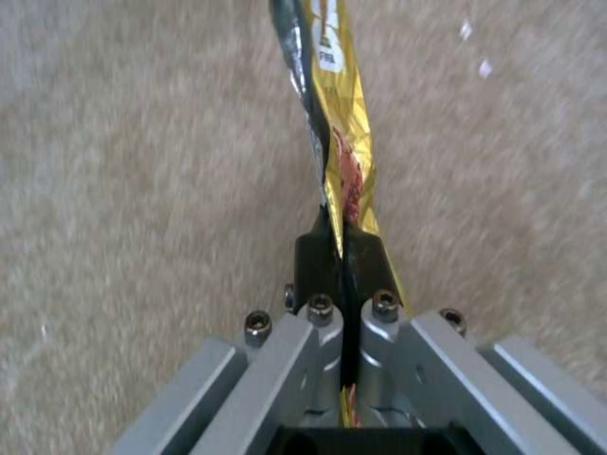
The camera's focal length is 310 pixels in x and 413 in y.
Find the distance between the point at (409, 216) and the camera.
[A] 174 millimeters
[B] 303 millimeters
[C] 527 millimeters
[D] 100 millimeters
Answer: A
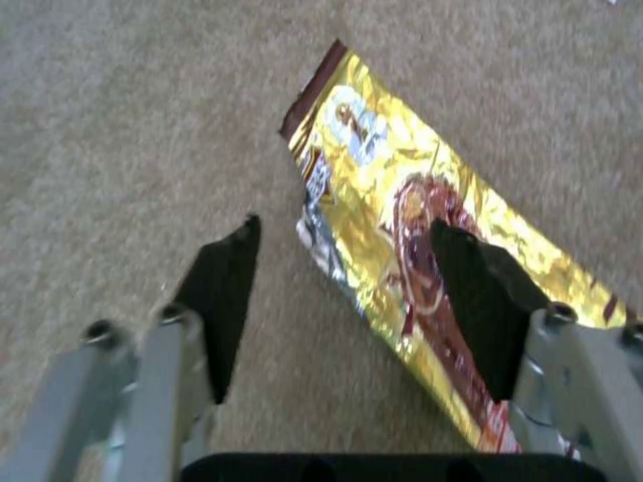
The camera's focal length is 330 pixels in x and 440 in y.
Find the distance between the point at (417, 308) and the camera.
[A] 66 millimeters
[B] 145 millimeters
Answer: B
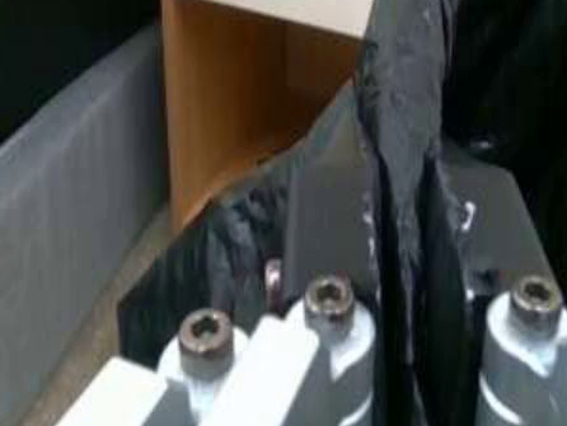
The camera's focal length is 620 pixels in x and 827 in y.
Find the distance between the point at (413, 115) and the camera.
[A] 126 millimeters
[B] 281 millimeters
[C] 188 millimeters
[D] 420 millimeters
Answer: A
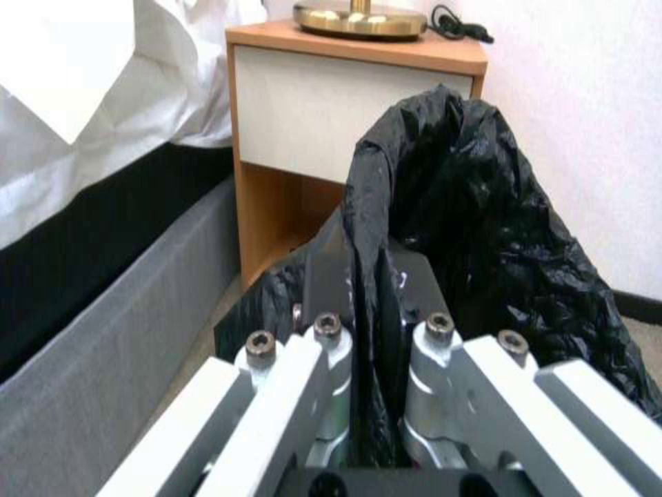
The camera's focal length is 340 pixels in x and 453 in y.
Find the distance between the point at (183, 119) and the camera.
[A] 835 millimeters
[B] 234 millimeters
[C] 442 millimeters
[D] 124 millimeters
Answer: C
